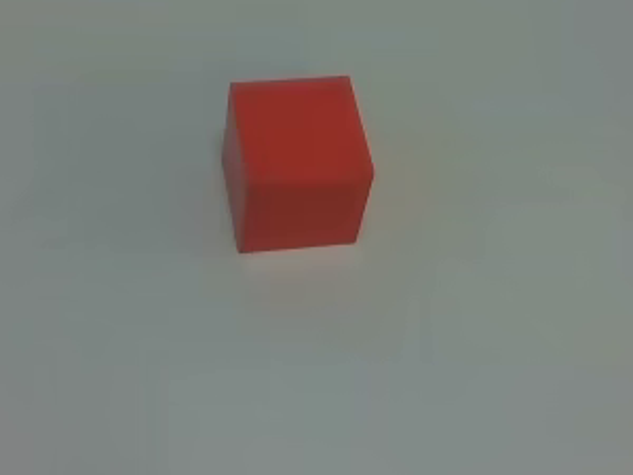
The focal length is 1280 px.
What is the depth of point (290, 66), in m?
0.378
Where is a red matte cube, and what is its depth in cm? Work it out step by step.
Location: (296, 153)
Edge pixels: (290, 80), (304, 246)
Size in pixels = √((304 − 290)² + (246 − 80)²) = 167 px
Physical size ≈ 4.5 cm
Depth = focal length × physical size ÷ size in pixels = 1280 × 4.5 ÷ 167 = 34.5 cm
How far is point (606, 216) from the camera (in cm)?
35.8
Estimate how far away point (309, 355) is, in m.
0.323
